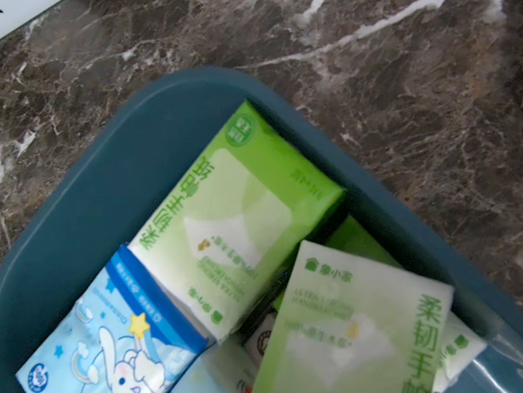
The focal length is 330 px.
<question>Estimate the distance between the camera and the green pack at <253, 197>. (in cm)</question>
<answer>~12.0 cm</answer>
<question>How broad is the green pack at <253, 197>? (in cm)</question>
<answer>~6.9 cm</answer>
